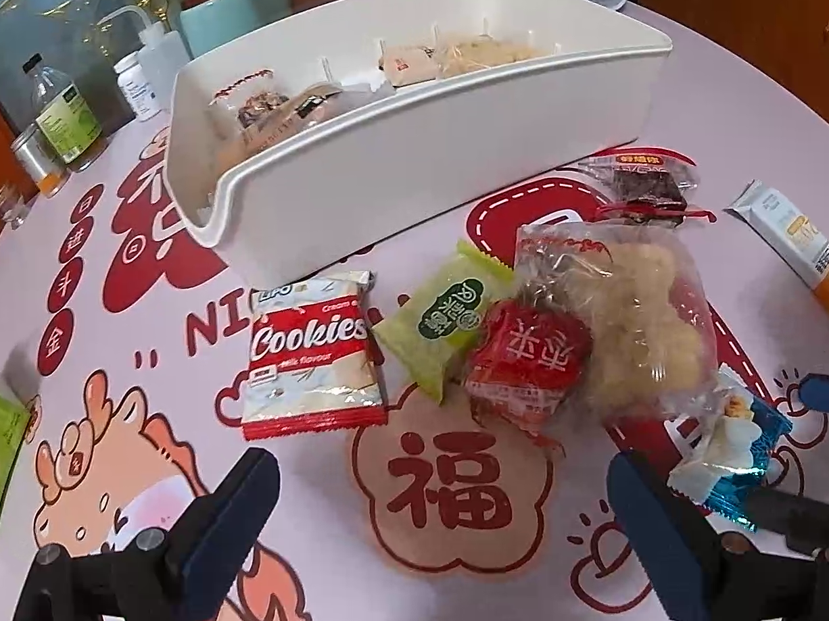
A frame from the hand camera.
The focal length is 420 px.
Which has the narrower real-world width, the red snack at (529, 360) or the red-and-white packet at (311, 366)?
red snack
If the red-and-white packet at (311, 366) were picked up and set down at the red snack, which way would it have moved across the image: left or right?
right
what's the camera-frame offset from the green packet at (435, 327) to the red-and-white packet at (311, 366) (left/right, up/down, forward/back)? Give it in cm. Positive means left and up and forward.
(5.6, -1.7, -0.1)
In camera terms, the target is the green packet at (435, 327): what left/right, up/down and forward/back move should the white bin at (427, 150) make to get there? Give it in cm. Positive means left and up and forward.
(-0.4, -8.6, -0.5)
